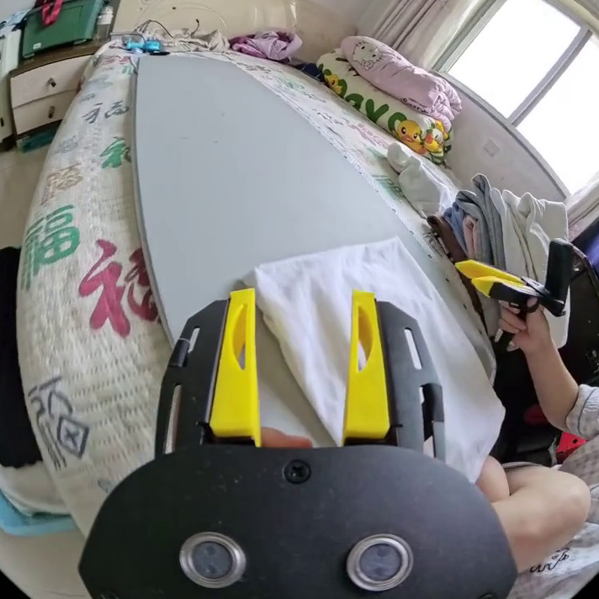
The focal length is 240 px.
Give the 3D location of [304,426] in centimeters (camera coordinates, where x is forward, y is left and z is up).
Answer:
(17.8, -0.4, -10.3)

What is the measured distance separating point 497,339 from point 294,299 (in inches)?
18.36

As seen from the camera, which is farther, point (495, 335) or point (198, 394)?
point (495, 335)

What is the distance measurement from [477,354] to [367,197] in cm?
35.4

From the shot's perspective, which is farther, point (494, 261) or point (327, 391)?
point (494, 261)

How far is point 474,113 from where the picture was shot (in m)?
1.00

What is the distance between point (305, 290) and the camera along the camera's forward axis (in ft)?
0.80

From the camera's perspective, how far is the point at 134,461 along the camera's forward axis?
4.85 inches

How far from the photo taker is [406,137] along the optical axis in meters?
0.98

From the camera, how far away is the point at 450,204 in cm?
54.1

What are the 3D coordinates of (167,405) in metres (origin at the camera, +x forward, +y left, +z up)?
(0.067, 0.044, -0.036)

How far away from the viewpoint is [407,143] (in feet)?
3.31

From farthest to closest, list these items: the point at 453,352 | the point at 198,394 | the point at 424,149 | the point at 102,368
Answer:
the point at 424,149
the point at 453,352
the point at 102,368
the point at 198,394

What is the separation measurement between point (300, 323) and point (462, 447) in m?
0.24

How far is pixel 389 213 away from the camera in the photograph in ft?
1.40

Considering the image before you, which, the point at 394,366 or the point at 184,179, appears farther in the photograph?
the point at 184,179

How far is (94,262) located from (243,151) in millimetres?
279

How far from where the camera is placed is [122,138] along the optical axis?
0.27 metres

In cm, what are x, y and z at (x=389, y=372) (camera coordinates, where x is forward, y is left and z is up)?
(7.7, -3.1, -2.6)

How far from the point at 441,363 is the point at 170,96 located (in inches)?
29.01

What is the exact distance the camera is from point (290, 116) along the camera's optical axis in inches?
20.13

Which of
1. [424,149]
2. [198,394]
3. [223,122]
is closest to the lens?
[198,394]

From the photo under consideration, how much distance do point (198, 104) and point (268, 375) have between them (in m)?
0.56
